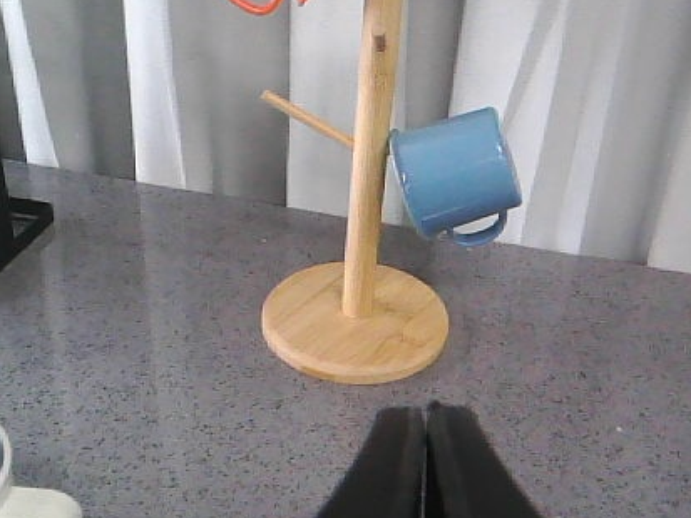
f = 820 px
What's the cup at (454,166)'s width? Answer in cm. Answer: 7
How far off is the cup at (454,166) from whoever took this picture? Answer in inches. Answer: 19
